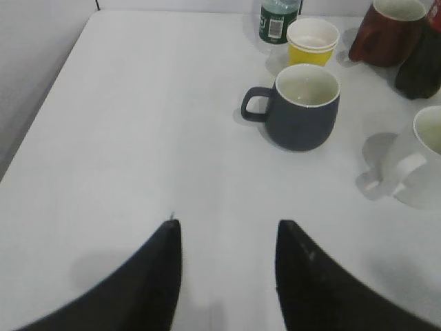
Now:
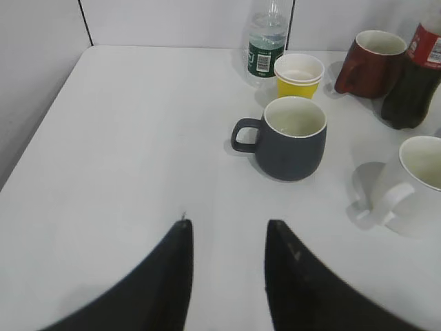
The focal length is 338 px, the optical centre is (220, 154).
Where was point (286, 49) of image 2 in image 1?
[300, 13]
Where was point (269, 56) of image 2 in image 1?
[281, 21]
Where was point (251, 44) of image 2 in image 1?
[263, 8]
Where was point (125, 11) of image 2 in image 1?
out of view
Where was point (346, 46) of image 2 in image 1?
[363, 11]
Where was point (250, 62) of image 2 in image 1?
[262, 27]
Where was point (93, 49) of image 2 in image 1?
[100, 15]
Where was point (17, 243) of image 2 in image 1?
[32, 208]
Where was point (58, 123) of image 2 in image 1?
[68, 90]
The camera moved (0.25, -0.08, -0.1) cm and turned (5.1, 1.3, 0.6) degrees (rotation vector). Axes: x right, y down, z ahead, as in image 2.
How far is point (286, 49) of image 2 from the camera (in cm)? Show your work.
Match in image 1: (300, 13)
Lens distortion: small
With the camera's turn undone = (300, 13) rotated by (-5.1, -1.3, -0.6) degrees = (288, 47)
Parallax in x = 288 - 286 = 2 px, too small to triangulate
Depth ≈ 69.2 cm
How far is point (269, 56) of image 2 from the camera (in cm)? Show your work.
Match in image 1: (281, 21)
Lens distortion: small
With the camera's turn undone = (281, 21) rotated by (-5.1, -1.3, -0.6) degrees = (270, 55)
Parallax in x = 270 - 269 = 1 px, too small to triangulate
Depth ≈ 54.2 cm
